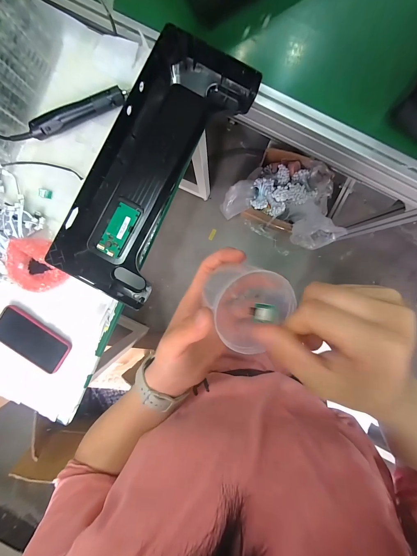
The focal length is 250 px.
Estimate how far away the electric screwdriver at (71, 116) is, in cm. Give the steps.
Edge pixels: (28, 132), (126, 93)
Actual span across the view ≈ 21.7 cm
Span in the image = √((126 − 28)² + (132 − 93)²) = 105 px
Depth = focal length × actual span ÷ span in the image = 250 × 21.7 ÷ 105 = 51.7 cm
